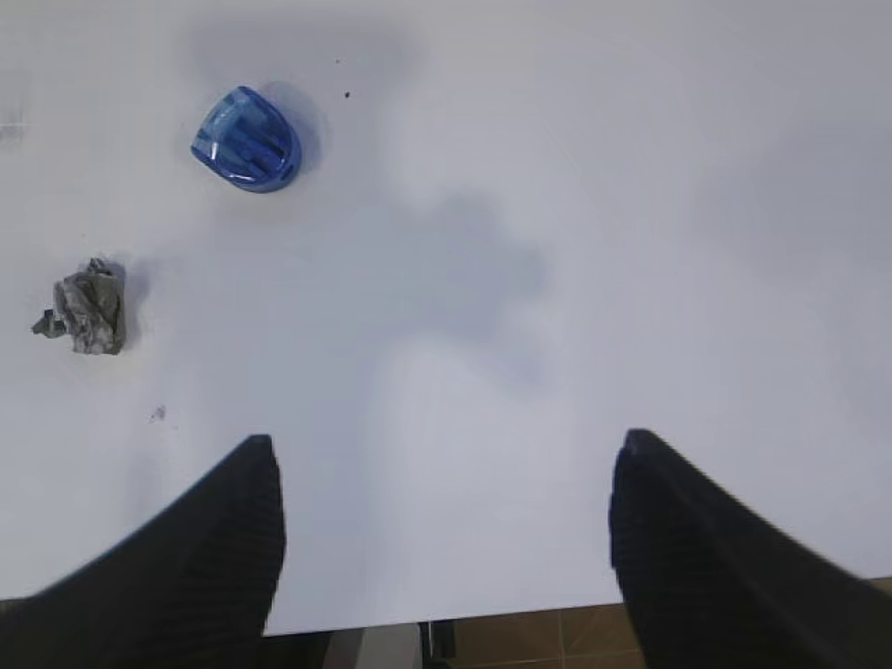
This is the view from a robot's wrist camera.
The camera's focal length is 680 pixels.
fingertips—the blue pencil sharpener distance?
About 8.0 in

